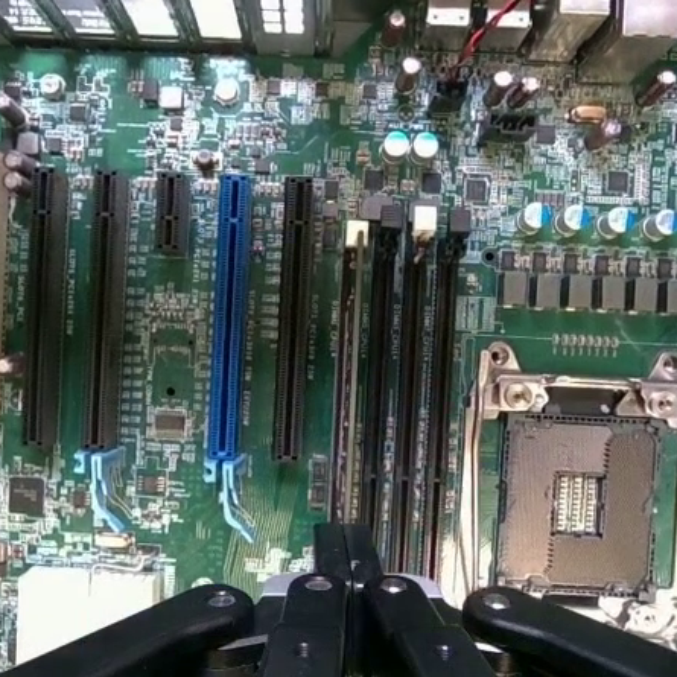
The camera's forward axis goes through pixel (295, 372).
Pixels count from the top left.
1. The camera defines the axes x right, y down, z forward. What's the position of the white clip relative to it in mm?
[18, -41, 176]
2. Relative to the camera, what is the 3D location of the ram? Give three values in mm along the axes x right, y down, z forward.
[16, 2, 195]
3. Where would the CPU socket be in the camera's coordinate system (x right, y down, z forward)? Give x, y, z in mm.
[92, 41, 194]
